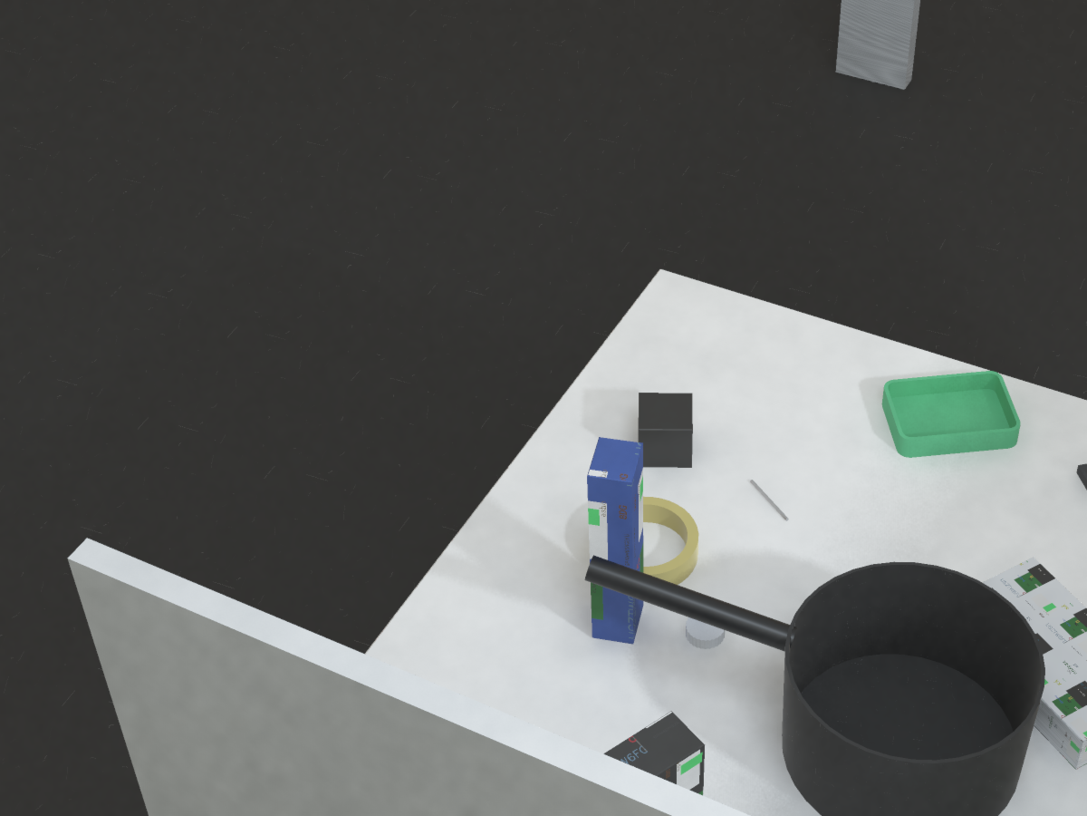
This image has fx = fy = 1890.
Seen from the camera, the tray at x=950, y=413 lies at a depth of six feet.
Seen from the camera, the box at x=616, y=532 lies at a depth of five feet.
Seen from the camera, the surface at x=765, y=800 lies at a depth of five feet.
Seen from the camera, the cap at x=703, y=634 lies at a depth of five feet.
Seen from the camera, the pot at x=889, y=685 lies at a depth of five feet.
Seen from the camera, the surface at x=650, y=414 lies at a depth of six feet.
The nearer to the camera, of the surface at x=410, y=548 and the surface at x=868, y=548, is the surface at x=868, y=548.
